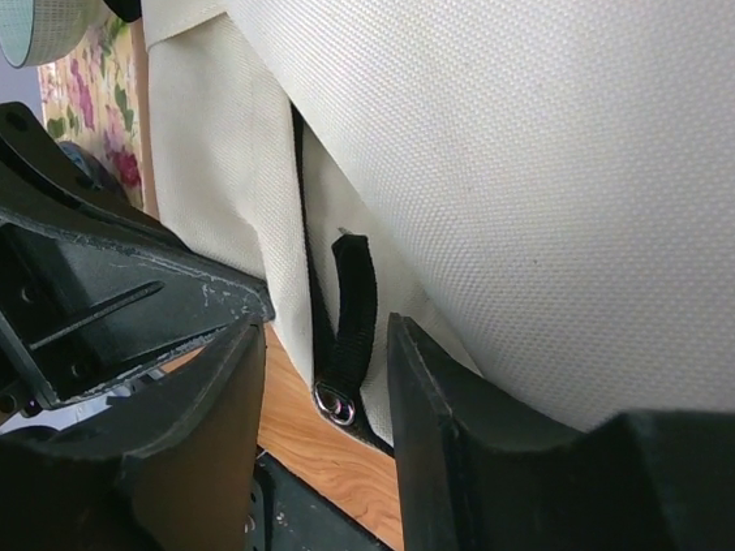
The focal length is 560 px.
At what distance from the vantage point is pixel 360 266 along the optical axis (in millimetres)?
153

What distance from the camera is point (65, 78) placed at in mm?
457

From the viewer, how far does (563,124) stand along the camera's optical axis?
0.10 metres

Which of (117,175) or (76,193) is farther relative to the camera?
(117,175)

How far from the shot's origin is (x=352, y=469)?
281 millimetres

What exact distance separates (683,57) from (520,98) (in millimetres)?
26

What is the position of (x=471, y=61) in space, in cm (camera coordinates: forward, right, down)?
(10.8, 2.0, -4.1)

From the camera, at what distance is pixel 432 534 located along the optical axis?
0.274 ft

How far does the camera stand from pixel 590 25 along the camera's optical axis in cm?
9.3

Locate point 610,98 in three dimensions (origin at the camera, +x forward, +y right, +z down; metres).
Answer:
(0.094, 0.040, -0.029)

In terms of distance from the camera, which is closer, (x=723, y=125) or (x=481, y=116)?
(x=723, y=125)

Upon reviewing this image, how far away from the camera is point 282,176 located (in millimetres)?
167

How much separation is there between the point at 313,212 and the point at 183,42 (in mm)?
87

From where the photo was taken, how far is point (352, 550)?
11.45 inches

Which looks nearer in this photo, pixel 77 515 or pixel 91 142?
pixel 77 515

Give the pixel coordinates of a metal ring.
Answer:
[336, 404]

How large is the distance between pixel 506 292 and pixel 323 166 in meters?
0.07

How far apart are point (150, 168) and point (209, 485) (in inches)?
13.17
